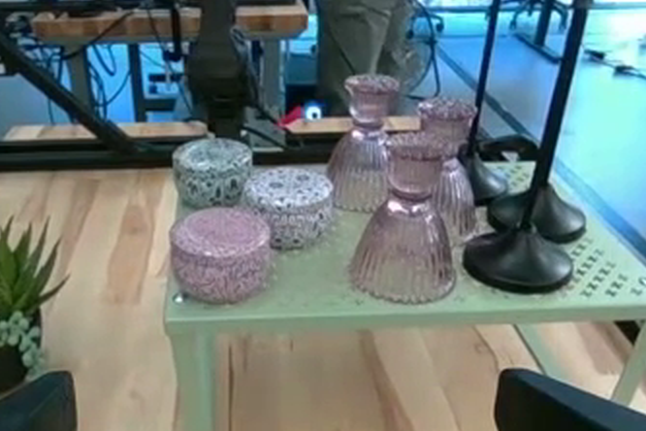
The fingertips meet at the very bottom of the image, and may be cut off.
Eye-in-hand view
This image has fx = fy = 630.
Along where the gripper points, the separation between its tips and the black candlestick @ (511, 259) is 11.4 inches.
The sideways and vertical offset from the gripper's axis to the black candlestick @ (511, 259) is 6.3 inches to the right and 2.4 inches down.
